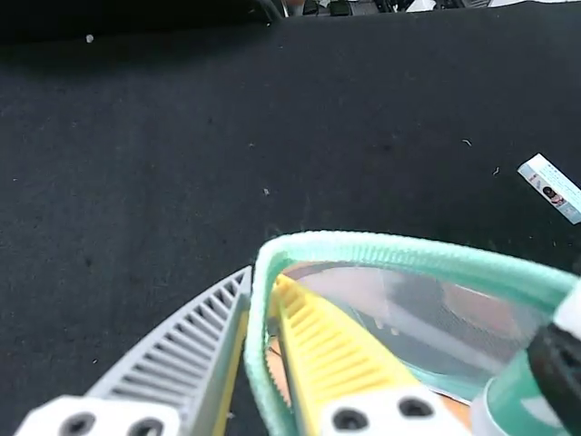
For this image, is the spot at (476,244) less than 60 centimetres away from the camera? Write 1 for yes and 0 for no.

1

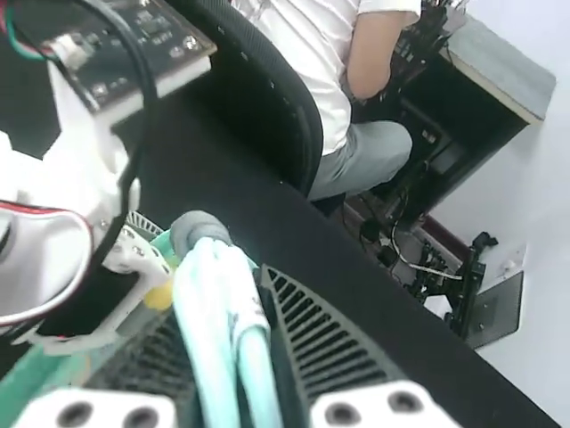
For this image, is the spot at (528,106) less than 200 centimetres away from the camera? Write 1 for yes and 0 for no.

1

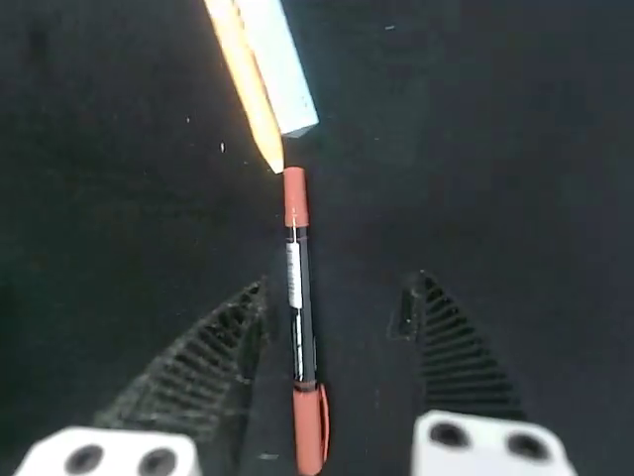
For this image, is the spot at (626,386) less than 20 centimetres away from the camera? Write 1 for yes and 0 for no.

0

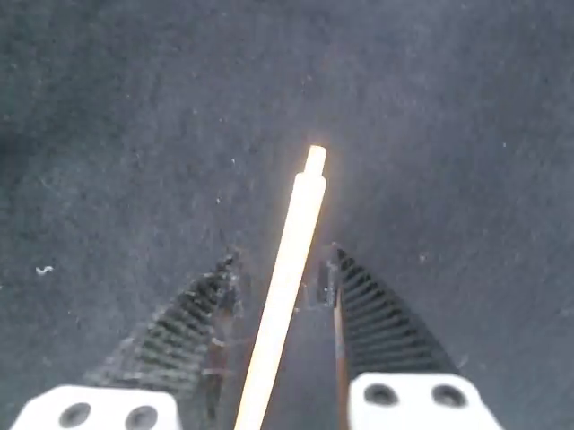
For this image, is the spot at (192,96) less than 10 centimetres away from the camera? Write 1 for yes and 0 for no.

0

